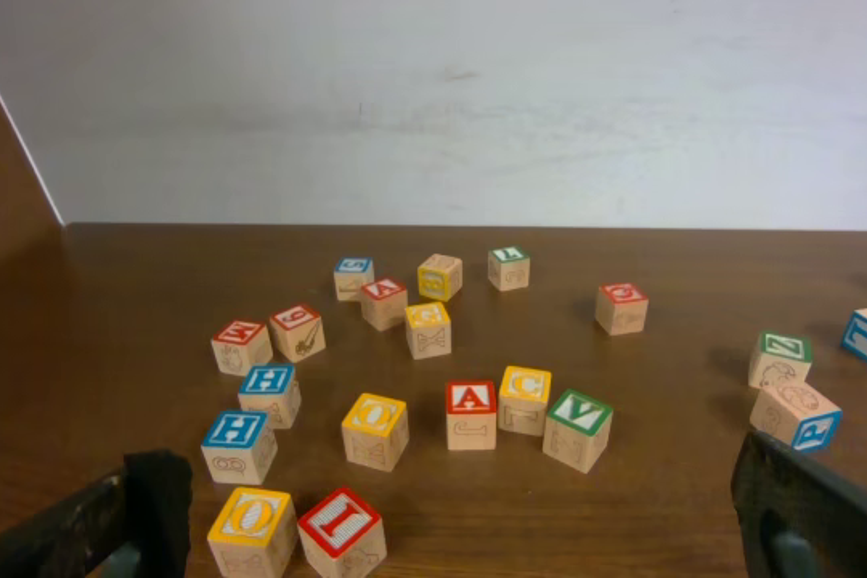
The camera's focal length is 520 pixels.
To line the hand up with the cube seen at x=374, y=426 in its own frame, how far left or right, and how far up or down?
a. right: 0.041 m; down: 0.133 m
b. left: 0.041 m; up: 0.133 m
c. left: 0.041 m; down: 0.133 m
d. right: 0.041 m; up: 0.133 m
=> c
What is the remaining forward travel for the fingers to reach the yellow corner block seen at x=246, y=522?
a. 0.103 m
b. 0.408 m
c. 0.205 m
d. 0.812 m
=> a
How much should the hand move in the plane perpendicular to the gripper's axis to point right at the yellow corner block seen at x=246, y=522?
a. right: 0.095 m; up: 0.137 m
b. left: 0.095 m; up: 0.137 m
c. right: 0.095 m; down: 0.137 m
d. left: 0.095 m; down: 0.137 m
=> d
